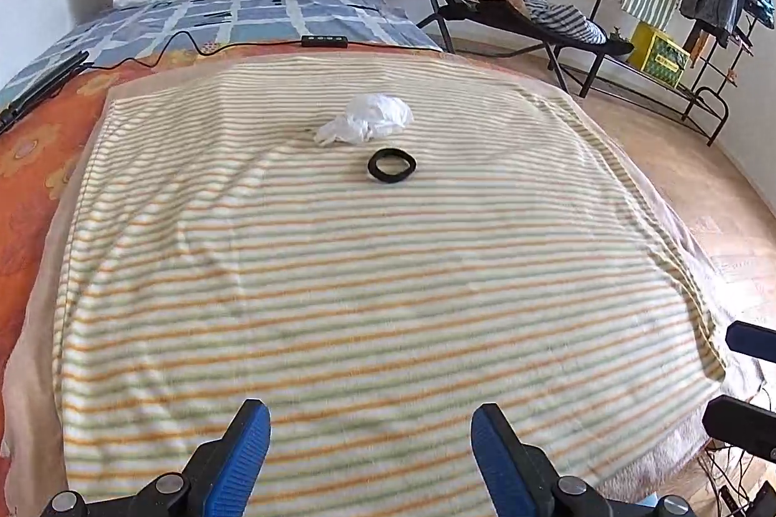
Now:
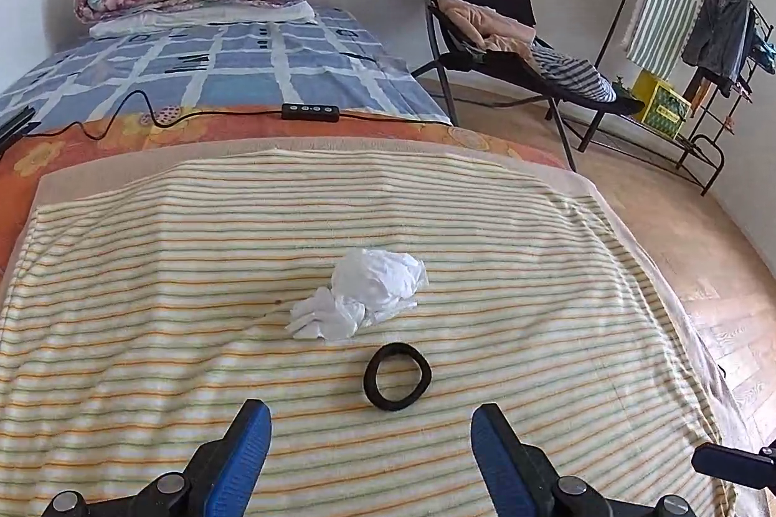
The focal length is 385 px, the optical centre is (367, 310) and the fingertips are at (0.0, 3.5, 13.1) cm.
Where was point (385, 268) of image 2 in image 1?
[381, 100]
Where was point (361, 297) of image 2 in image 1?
[365, 116]
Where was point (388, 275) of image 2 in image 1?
[382, 103]
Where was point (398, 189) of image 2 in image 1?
[393, 79]
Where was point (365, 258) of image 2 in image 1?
[367, 96]
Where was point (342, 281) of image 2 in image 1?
[352, 110]
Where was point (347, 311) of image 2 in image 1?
[356, 125]
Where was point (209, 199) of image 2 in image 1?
[255, 85]
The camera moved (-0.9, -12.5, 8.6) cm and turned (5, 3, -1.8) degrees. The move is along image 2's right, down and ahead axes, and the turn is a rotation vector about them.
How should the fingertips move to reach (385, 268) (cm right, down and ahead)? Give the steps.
Same point in image 1: (381, 100)
Lens distortion: too large to triangulate
Depth ≈ 21.3 cm
Right of the camera = (x - centre x) · depth / focal length = (385 - 367) · 21.3 / 385 = 1.0 cm
Down from the camera = (y - centre y) · depth / focal length = (268 - 310) · 21.3 / 385 = -2.3 cm
From the fingertips = (right, down, depth) - fingertips = (1.0, -2.3, 21.3) - (0.0, 3.5, 13.1) = (1.0, -5.8, 8.2) cm
Would the fingertips close on that exact spot? no
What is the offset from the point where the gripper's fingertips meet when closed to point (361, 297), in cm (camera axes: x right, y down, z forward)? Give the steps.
Same point in image 1: (365, 116)
Lens distortion: too large to triangulate
Depth ≈ 21.1 cm
Right of the camera = (x - centre x) · depth / focal length = (361 - 367) · 21.1 / 385 = -0.3 cm
Down from the camera = (y - centre y) · depth / focal length = (297 - 310) · 21.1 / 385 = -0.7 cm
From the fingertips = (right, down, depth) - fingertips = (-0.3, -0.7, 21.1) - (0.0, 3.5, 13.1) = (-0.3, -4.2, 8.0) cm
Would the fingertips close on that exact spot? no
